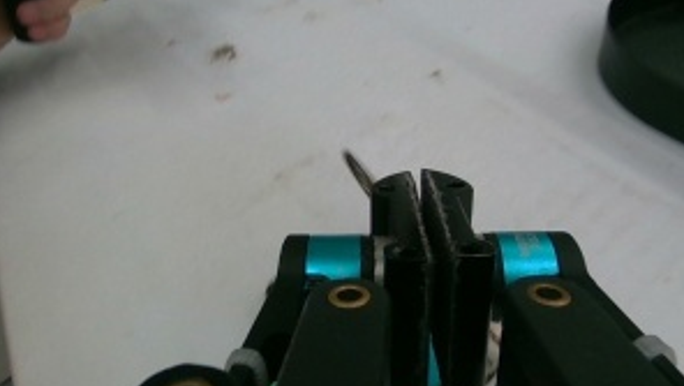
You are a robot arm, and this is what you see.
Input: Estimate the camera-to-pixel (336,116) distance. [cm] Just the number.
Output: 29.5
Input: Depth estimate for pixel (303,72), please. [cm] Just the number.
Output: 33.3
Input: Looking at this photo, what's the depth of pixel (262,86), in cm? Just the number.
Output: 33.0
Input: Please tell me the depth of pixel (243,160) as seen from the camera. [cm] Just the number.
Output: 28.2
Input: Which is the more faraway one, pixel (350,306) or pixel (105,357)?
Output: pixel (105,357)
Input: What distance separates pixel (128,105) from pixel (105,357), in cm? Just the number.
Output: 18.5
